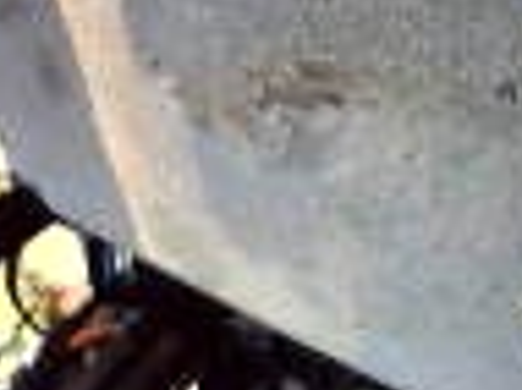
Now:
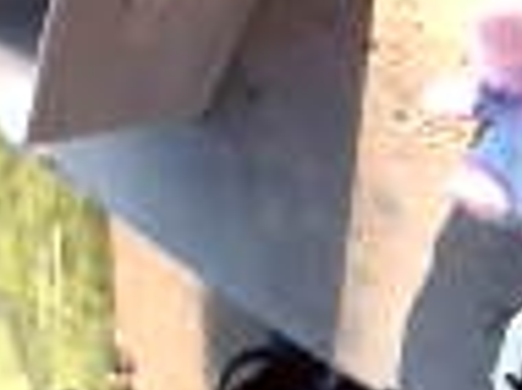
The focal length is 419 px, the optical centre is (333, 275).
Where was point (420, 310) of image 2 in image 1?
out of view
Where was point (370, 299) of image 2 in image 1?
out of view
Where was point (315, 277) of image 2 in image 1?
out of view
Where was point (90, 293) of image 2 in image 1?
out of view
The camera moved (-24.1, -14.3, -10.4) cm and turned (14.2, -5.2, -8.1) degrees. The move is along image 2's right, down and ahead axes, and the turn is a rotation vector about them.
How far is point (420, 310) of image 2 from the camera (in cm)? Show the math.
In image 1: out of view, so can't triangulate
Depth ~ 31.5 cm
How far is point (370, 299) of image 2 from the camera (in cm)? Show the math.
In image 1: out of view, so can't triangulate
Depth ~ 33.7 cm
